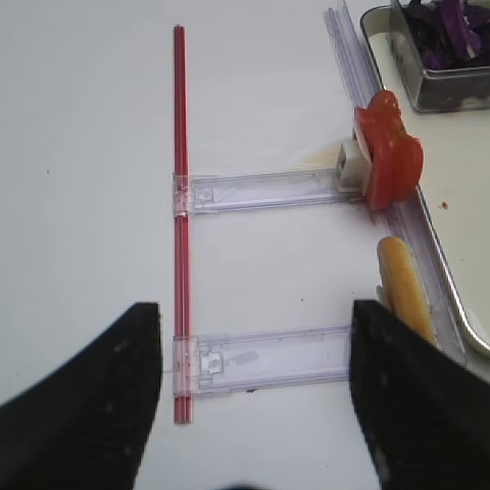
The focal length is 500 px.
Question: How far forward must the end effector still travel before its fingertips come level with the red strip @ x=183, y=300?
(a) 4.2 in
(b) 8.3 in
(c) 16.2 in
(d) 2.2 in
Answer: b

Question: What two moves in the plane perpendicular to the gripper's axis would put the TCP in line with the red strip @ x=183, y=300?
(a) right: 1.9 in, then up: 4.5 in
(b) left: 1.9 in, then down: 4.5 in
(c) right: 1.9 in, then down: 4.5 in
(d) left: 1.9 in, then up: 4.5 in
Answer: b

